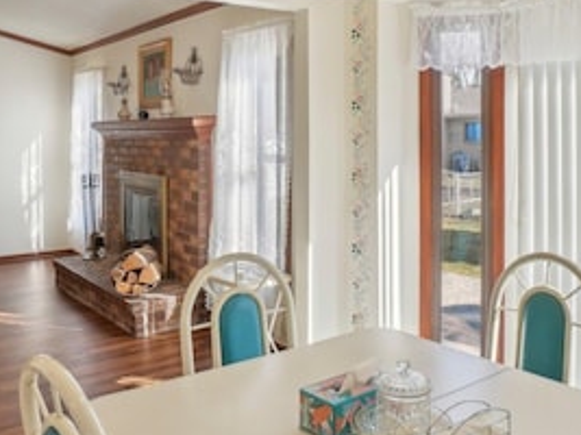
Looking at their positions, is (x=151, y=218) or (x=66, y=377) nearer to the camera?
(x=66, y=377)

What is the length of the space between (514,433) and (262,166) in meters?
3.04

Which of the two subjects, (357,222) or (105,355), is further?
(105,355)

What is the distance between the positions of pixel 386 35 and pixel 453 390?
198 cm

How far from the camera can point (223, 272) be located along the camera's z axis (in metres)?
4.93

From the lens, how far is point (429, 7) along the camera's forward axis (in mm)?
3115

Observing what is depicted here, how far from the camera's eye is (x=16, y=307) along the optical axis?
5.57m

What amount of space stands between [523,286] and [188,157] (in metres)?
2.95

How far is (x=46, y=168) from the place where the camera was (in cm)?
773

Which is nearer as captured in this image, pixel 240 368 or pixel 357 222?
pixel 240 368

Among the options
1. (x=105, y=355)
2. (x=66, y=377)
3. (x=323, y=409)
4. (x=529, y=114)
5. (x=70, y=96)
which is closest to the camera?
(x=66, y=377)

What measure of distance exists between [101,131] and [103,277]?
173 cm

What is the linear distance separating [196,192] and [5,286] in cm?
252

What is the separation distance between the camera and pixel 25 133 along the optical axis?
7.52 m

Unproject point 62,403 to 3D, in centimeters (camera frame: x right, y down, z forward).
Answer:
(-37, 30, 111)

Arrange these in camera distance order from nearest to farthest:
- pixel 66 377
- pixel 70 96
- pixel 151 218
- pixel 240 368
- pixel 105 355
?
pixel 66 377 < pixel 240 368 < pixel 105 355 < pixel 151 218 < pixel 70 96

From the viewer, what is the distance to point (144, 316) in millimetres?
4730

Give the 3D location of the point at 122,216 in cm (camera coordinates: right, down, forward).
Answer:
(-161, -4, 634)

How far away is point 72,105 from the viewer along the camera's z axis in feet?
25.5

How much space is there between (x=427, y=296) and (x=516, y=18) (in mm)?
1552

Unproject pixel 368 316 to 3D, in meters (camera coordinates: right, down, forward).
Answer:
(0.42, 0.51, 3.47)

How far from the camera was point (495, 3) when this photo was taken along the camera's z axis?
299 centimetres

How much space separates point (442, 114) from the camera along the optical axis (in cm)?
339
